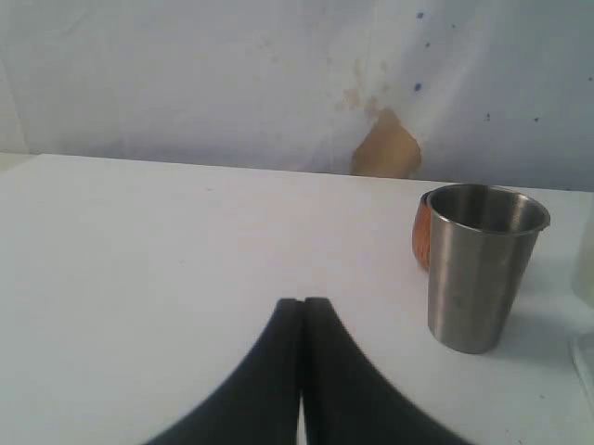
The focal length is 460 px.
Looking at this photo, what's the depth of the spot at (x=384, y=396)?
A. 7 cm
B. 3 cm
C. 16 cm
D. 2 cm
A.
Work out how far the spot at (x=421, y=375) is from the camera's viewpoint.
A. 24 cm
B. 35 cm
B.
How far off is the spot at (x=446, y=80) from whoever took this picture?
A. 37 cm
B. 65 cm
B.
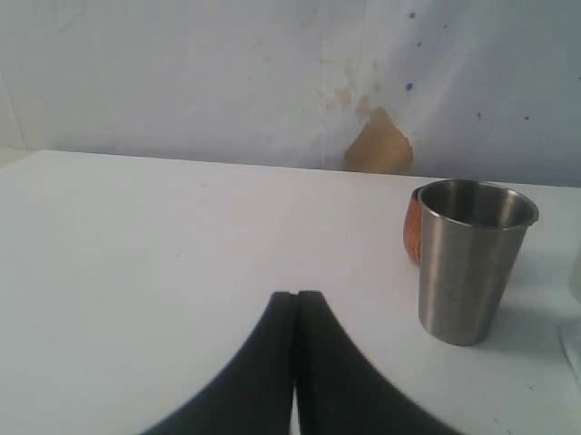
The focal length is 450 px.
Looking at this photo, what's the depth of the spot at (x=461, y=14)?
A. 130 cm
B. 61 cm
B.
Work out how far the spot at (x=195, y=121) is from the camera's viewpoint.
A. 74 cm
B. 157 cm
A.
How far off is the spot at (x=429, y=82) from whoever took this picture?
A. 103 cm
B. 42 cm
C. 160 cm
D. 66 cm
D.
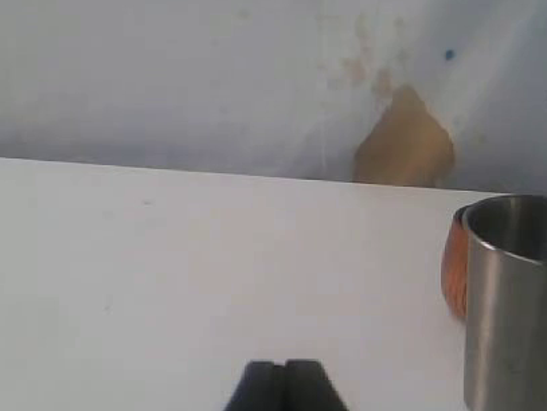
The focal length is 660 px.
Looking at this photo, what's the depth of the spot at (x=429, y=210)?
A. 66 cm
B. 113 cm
A.
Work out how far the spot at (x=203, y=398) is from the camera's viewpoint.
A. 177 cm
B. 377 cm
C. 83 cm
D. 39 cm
D.
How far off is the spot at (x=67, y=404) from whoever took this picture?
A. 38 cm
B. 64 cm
A.
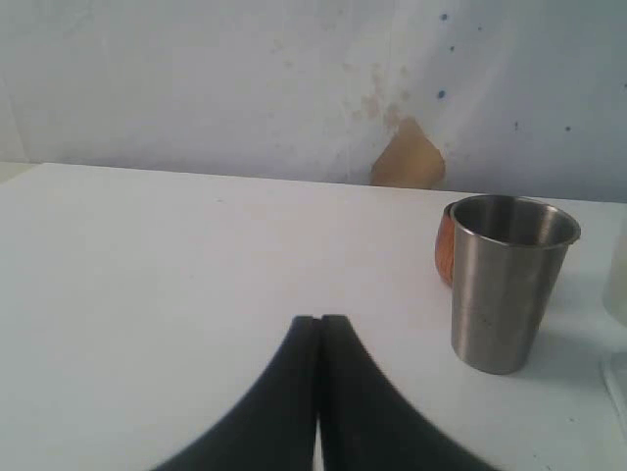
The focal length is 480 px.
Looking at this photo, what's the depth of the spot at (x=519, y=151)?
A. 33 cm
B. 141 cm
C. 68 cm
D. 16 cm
C.
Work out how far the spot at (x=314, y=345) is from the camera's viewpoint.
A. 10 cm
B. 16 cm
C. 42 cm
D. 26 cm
A.
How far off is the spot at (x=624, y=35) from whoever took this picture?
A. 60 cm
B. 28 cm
A.
